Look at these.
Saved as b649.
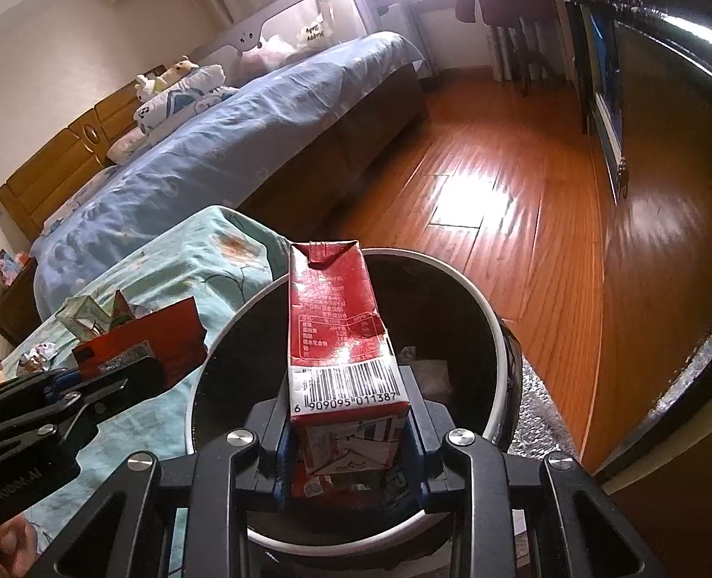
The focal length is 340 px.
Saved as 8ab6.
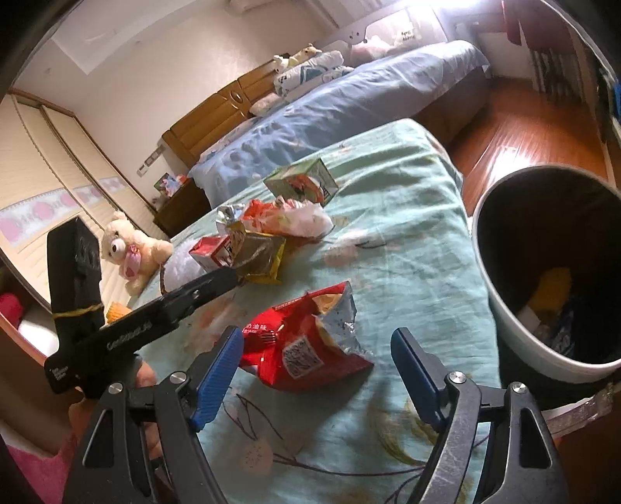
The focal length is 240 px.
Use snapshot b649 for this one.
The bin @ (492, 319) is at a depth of 6.6 inches.
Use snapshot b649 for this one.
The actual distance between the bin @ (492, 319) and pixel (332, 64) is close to 47.7 inches.
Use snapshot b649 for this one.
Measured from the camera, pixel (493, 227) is 35.8 inches away.
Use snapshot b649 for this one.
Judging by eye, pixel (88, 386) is 4.1 inches from the camera.
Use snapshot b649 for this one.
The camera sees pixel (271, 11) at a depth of 58.5 inches.
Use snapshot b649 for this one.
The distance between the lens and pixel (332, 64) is 40.8 inches.
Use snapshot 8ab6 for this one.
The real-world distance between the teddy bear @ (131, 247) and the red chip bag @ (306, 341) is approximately 23.5 inches.
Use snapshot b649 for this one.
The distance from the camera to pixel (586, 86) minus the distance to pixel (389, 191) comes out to -20.4 inches.
